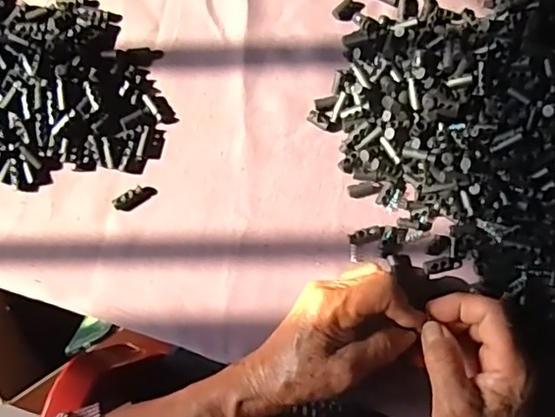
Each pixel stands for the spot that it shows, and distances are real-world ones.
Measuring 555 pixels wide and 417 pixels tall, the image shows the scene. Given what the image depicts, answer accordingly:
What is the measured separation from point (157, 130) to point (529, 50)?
0.284 m

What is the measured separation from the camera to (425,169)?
42.1 centimetres

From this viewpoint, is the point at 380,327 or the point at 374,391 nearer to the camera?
the point at 380,327

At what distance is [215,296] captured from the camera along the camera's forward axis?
0.424 metres

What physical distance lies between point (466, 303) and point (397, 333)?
48mm

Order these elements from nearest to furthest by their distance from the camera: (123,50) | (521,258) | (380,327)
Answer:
(380,327) < (521,258) < (123,50)

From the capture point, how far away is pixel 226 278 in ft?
1.397

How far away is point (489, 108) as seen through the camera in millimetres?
415

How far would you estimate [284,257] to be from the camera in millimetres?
428

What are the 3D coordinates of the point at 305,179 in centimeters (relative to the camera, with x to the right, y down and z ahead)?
(2.1, -2.2, 43.8)

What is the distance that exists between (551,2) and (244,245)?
30.7 centimetres

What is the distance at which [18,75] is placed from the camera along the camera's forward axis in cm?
44.0

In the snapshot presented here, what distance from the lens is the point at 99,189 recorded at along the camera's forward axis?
1.445 feet

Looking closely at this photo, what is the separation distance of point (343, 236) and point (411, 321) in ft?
0.290

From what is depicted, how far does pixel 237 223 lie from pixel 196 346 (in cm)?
9.6

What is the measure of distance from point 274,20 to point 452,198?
7.92 inches

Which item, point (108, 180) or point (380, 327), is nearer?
point (380, 327)

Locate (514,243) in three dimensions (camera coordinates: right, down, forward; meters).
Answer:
(0.172, 0.025, 0.413)

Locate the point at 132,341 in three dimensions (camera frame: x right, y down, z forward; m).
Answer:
(-0.193, 0.177, 0.761)

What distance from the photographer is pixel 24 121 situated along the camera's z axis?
0.433 metres

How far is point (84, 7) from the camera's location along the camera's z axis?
467 millimetres

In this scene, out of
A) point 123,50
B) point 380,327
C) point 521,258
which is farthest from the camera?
point 123,50
